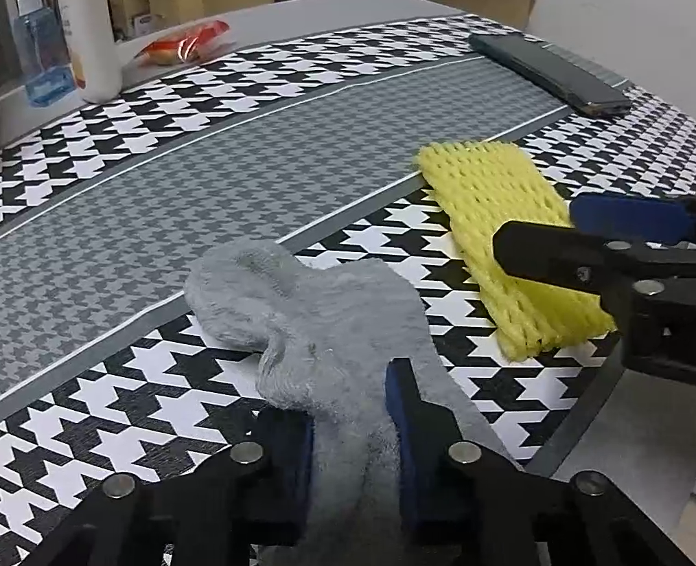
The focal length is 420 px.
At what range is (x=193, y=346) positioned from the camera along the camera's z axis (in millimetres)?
139

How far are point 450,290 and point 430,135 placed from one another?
118 millimetres

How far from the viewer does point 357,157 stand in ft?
0.710

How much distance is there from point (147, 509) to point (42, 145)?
0.926ft

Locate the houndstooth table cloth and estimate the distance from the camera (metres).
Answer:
[76,211], 0.185 metres

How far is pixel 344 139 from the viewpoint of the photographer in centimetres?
22.8

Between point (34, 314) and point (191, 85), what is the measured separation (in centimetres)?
21.6

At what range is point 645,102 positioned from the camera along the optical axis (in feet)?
1.083

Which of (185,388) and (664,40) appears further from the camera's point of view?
(664,40)

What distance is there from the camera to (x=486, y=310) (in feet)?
0.503

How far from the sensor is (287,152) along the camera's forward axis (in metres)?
0.219

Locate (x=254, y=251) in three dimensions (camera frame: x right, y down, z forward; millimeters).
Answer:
(-31, -10, 140)

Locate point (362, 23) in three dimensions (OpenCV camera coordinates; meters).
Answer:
(0.015, -0.282, 0.399)

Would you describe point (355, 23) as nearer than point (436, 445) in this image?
No

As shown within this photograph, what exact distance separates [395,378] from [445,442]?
0.027 meters

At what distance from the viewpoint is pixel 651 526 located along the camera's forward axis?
2.02 inches

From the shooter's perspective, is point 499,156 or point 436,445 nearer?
point 436,445

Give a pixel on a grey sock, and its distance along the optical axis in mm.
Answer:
[323, 327], 127 mm

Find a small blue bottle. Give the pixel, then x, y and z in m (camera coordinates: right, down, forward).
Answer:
[38, 42], at (-0.264, -0.198, 0.242)

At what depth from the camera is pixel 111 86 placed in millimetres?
265
